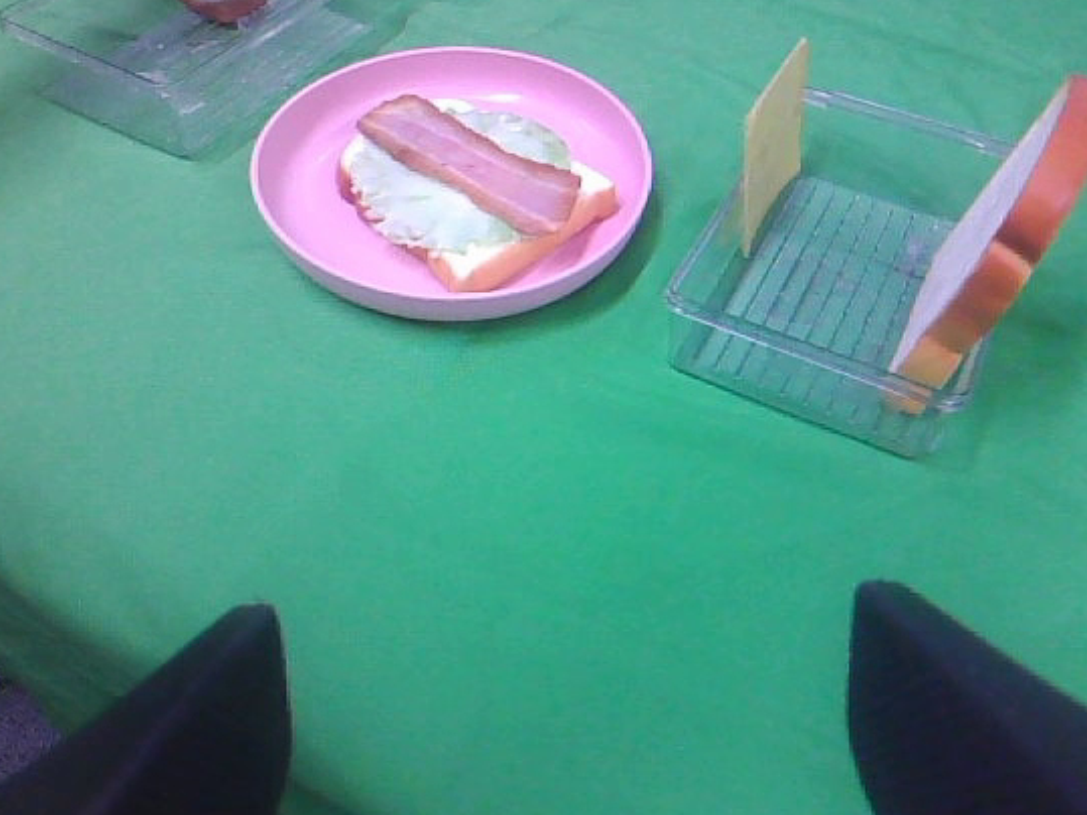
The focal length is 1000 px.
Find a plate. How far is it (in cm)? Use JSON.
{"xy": [319, 230], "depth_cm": 51.4}
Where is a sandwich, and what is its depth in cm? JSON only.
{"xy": [470, 186], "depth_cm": 50.2}
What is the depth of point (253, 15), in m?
0.660
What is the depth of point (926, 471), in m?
0.436
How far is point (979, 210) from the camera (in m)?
0.456
